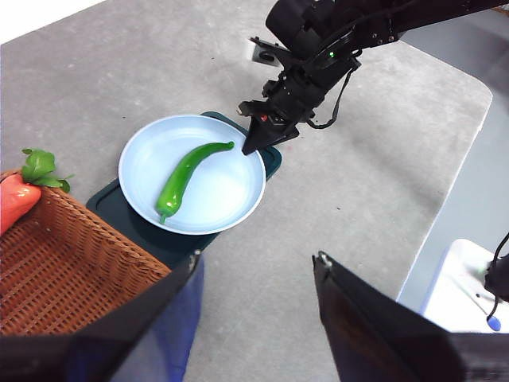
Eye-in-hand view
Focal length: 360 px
* **axial distance tip to the light blue plate at x=219, y=196:** 38.5 centimetres
* **the brown wicker basket at x=56, y=270 side relative to gripper (left/right):** Left
* **TCP to the brown wicker basket at x=56, y=270 along tool axis:** 26.2 centimetres
* **tool tip to the glossy dark-green pepper at x=184, y=173:** 41.5 centimetres
* **the light blue plate at x=219, y=196 left or right of hand:** Left
* **the dark flat tray at x=147, y=235 forward distance from tips along the approach axis:** 31.9 centimetres
